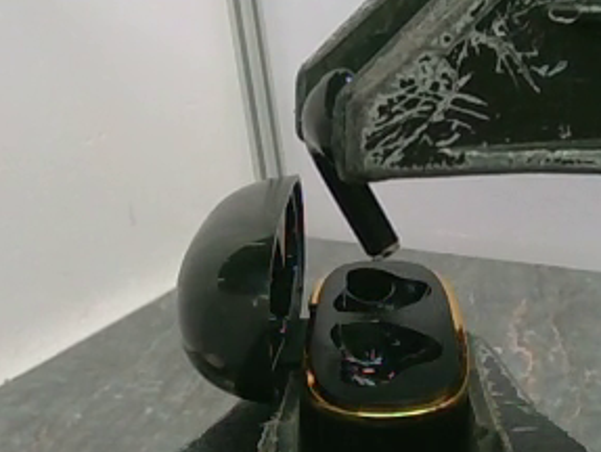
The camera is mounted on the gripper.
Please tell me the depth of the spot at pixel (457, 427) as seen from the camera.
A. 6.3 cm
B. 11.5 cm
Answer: B.
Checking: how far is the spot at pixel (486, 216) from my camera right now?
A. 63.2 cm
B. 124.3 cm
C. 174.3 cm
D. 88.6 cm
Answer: D.
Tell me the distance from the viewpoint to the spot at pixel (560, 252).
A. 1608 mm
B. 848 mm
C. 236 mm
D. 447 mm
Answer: B.
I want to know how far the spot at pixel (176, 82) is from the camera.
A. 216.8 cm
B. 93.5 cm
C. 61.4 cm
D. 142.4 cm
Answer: B.
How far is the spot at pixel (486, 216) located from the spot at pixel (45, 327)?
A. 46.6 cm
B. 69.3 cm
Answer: A.
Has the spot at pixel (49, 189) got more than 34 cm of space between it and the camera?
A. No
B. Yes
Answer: B.
